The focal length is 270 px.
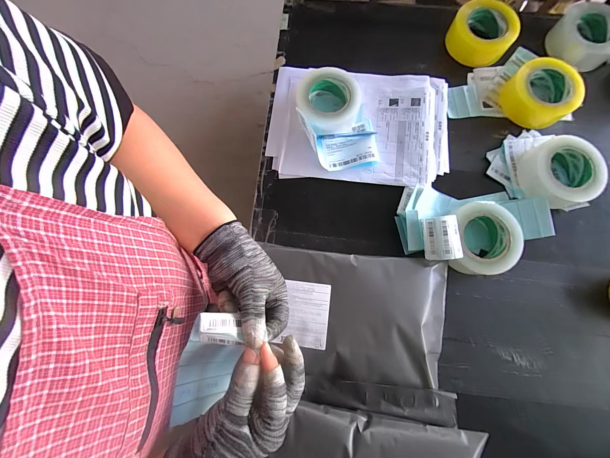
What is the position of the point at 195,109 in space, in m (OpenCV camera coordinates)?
(-0.654, -0.713, 1.635)

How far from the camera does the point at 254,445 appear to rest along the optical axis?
251mm

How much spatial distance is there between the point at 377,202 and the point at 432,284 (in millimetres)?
177

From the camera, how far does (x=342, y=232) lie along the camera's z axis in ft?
1.723

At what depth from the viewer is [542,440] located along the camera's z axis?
0.446 meters

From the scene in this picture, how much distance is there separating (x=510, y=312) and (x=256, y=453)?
482 mm

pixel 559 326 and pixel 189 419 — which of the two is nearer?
pixel 189 419

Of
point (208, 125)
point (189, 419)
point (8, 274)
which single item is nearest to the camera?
point (8, 274)

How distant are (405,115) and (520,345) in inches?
18.74

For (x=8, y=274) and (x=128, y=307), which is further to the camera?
(x=128, y=307)

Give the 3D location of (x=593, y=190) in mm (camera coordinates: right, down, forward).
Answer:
(502, -66, 475)

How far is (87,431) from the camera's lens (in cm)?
19.7

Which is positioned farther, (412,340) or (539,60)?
(539,60)

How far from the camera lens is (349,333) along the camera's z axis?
429 millimetres

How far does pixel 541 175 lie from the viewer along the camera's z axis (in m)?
0.503

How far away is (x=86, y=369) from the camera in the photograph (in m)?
0.192

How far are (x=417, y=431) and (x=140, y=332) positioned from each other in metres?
0.382

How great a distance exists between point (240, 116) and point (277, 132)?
1.171 m

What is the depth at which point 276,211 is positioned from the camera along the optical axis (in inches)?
21.16

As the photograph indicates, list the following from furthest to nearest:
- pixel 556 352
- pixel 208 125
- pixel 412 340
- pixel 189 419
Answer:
pixel 208 125 → pixel 556 352 → pixel 412 340 → pixel 189 419

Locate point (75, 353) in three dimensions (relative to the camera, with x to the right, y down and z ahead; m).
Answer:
(-0.156, 0.085, 0.186)

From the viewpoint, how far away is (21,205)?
0.167 metres

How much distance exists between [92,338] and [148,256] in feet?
0.241
